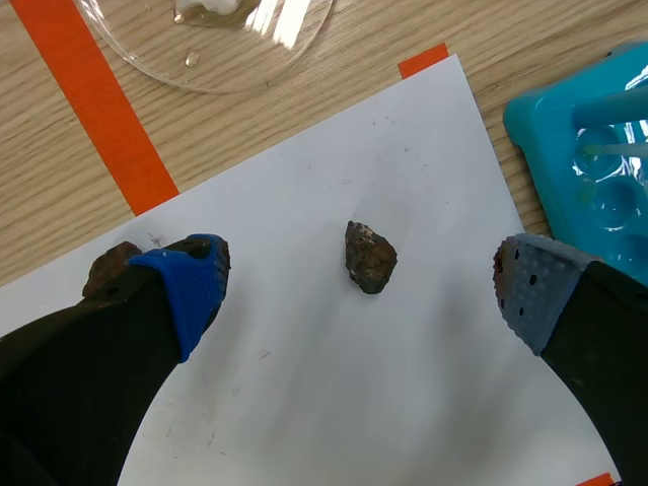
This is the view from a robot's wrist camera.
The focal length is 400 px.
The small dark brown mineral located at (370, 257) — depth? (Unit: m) Approximately 0.143 m.
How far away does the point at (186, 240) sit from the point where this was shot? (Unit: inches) Depth: 4.4 in.
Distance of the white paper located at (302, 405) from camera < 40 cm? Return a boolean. true
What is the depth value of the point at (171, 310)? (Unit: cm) Approximately 9.4 cm.
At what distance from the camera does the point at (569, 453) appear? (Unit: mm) It's 181 mm away.
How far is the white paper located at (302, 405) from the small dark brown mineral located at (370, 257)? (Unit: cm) The distance is about 7.7 cm.
